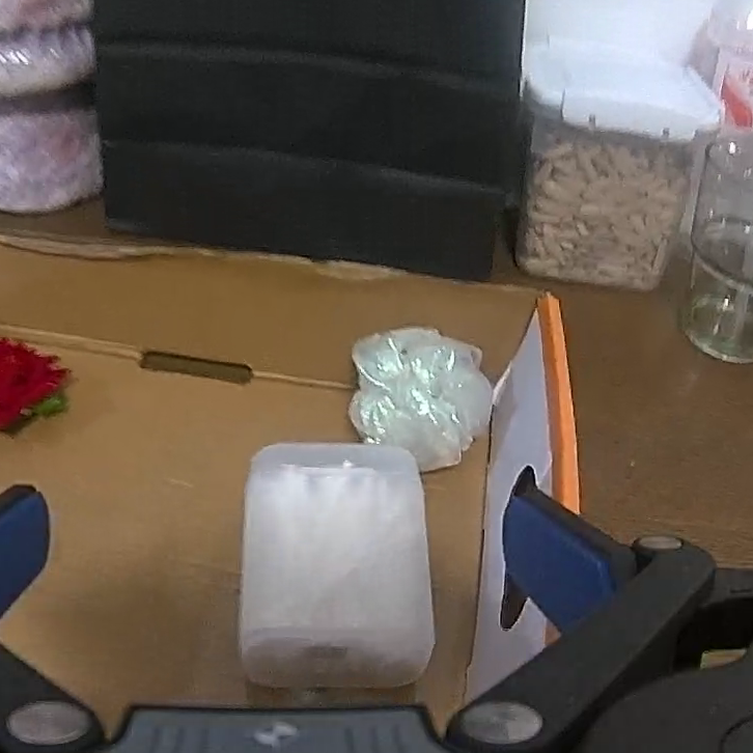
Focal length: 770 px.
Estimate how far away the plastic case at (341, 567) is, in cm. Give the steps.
Physical span ~ 6.4 cm
Endpoints: (241, 567), (429, 567)
Apparent span = 429 - 241 = 188 px
Distance from the camera = focal length * physical span / apparent span = 770 * 6.4 / 188 = 26.2 cm
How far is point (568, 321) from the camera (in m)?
0.425
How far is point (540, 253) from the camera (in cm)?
44.9
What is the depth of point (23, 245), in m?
0.376
